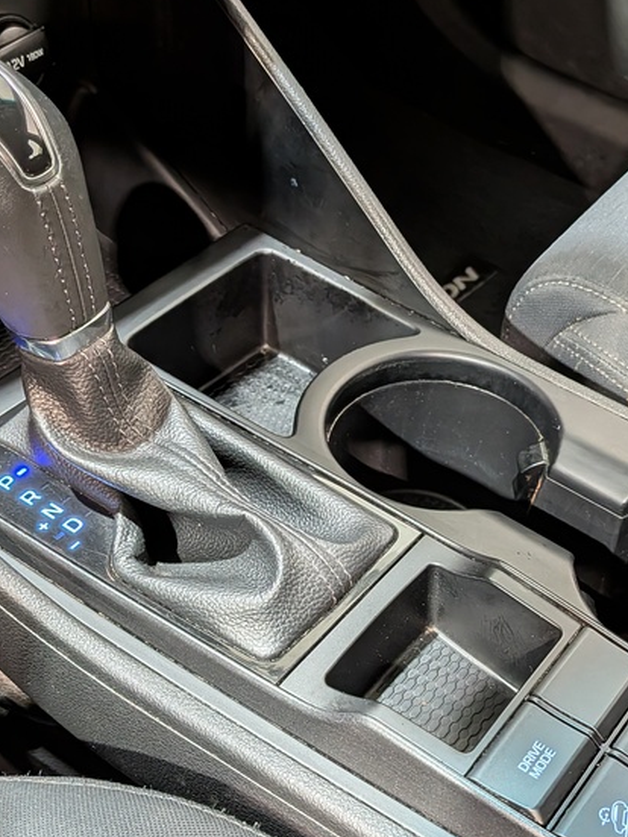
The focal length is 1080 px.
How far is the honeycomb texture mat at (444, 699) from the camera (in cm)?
36.2
